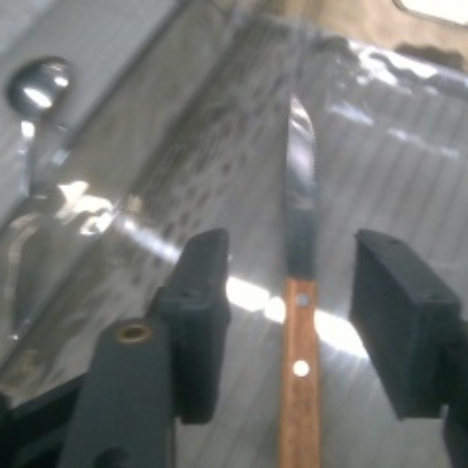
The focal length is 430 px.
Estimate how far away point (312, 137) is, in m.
0.23
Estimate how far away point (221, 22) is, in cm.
19.5
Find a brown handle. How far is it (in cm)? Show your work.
Pixel: (301, 342)
Opposite edges: (283, 373), (316, 373)
Apparent size = 316 - 283 = 33 px
Physical size ≈ 1.3 cm
Depth = focal length · physical size / apparent size = 430 · 1.3 / 33 = 16.9 cm
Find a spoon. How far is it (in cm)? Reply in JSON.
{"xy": [39, 82], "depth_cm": 25.2}
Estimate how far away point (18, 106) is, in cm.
24.8
